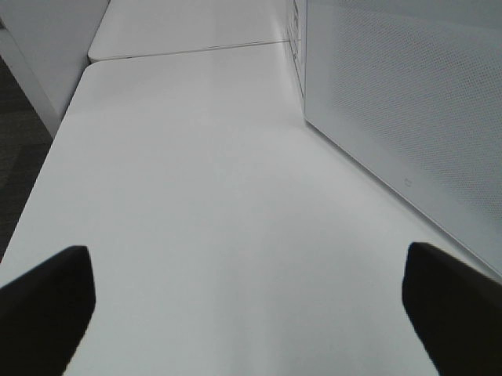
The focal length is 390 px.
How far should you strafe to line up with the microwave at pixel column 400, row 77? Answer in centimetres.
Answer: right 14 cm
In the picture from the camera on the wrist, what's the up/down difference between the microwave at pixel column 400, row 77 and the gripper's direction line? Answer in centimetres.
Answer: up 3 cm
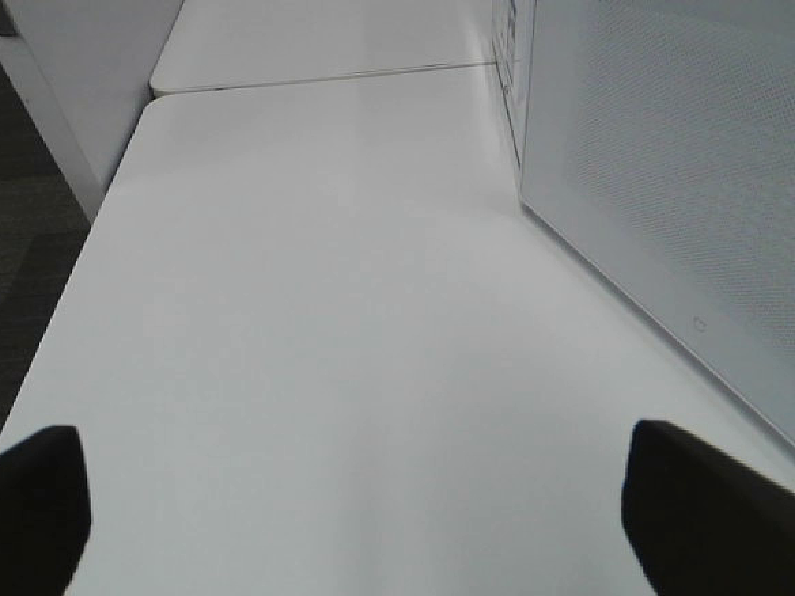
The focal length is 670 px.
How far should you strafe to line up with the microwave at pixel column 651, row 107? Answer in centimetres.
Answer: right 16 cm
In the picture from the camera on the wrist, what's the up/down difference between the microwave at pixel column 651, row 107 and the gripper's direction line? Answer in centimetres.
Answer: up 4 cm
